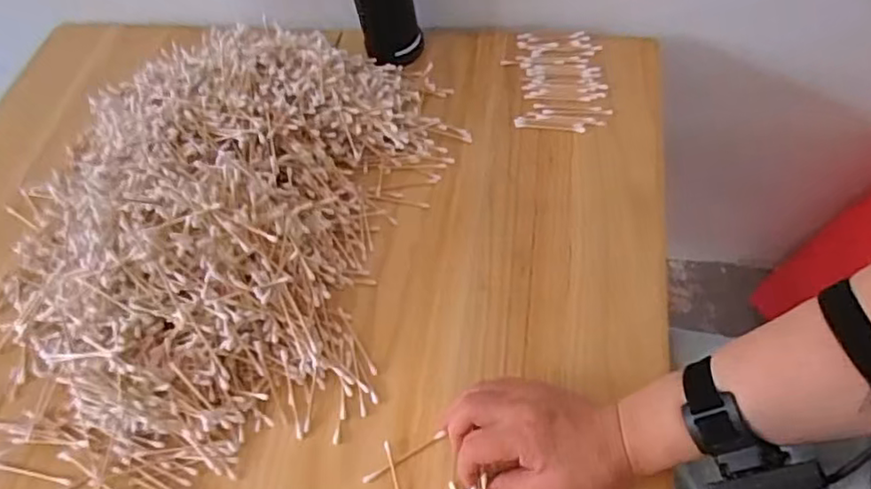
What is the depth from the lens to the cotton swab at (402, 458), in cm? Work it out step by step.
Edge pixels: (362, 483), (445, 430)
Physical span parallel to the image plane ≈ 7.8 cm
Span in pixels = sqrt((445 - 362)^2 + (483 - 430)^2) = 98 px
Focal length ≈ 630 px
Depth = focal length * physical span / span in pixels = 630 * 7.8 / 98 = 50.1 cm
